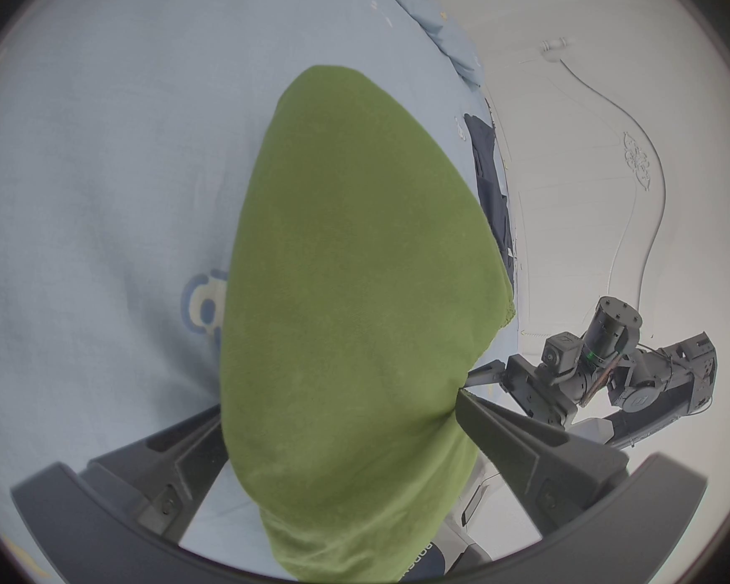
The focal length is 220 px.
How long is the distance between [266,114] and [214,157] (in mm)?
37

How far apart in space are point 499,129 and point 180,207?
1131 mm

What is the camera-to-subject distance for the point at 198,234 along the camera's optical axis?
63 millimetres

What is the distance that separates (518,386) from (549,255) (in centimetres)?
68.2

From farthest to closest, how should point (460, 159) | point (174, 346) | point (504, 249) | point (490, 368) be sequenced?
point (504, 249)
point (460, 159)
point (490, 368)
point (174, 346)

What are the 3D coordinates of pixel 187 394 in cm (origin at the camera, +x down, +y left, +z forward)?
(3.6, 6.2, 5.8)

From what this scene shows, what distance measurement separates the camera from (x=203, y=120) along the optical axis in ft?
0.195

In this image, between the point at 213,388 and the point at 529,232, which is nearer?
the point at 213,388

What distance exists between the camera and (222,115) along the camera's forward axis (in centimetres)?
6.4

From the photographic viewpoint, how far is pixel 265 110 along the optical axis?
0.078 m

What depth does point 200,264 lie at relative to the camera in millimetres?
64

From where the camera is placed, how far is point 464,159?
30.0 cm

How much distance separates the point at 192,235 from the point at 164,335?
36 millimetres

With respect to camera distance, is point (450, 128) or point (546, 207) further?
point (546, 207)

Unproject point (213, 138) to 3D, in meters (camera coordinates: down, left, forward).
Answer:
(-0.062, 0.060, 0.064)

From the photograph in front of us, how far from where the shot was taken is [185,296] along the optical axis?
6.1cm

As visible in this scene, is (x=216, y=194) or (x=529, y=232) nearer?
(x=216, y=194)

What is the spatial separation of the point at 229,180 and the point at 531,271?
895 millimetres

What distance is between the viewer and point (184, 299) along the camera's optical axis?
6.0 centimetres

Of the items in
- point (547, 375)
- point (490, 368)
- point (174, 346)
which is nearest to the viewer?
point (174, 346)

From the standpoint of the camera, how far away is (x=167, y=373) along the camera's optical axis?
54 mm

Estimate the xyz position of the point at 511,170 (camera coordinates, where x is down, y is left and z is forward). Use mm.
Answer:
(-483, -592, 701)

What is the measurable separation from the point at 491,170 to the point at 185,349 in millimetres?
590
